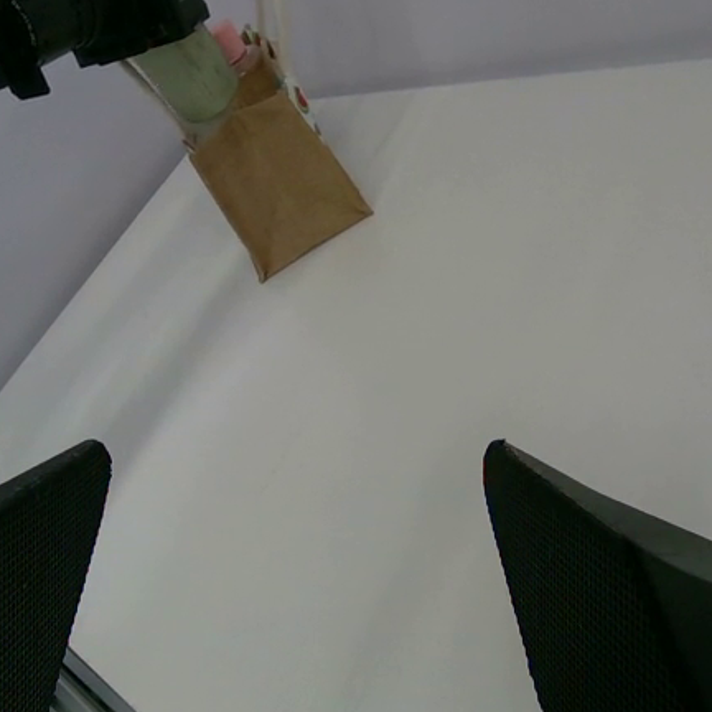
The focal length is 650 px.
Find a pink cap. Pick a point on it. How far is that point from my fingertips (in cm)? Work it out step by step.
Where the fingertips would meet: pixel (297, 449), depth ≈ 14.9 cm
Pink cap: pixel (226, 38), depth ≈ 61.2 cm
Forward = object depth - fingertip depth = 61.2 - 14.9 = 46.3 cm
Right of the fingertips ≈ -7.2 cm
Down from the fingertips ≈ -33.9 cm
Straight-line distance = √(forward² + right² + down²) = √(46.3² + (-7.2)² + (-33.9)²) = 57.8 cm
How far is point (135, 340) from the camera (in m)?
0.75
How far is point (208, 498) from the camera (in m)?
0.55
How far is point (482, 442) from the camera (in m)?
0.45
